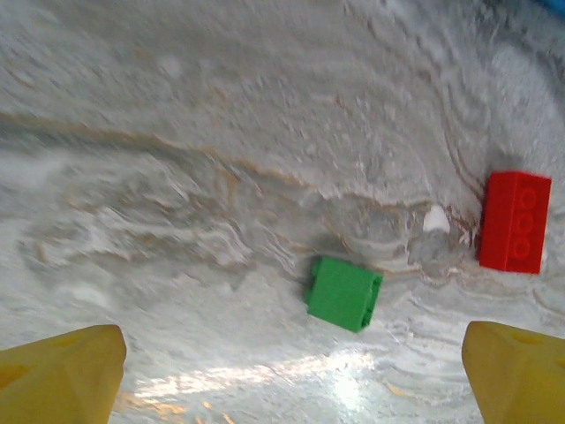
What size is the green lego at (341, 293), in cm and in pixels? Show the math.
Real size ≈ 3.1 cm
Edge pixels: (332, 322), (351, 264)
Size in pixels = √((351 − 332)² + (322 − 264)²) = 61 px
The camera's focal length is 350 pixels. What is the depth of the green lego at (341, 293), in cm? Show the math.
Depth = focal length × real size ÷ size in pixels = 350 × 3.1 ÷ 61 = 17.8 cm
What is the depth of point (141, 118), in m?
0.165
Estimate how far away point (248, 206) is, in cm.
18.4
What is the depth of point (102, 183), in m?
0.161
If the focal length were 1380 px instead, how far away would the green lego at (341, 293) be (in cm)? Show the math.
Depth = focal length × real size ÷ size in pixels = 1380 × 3.1 ÷ 61 = 70.1 cm
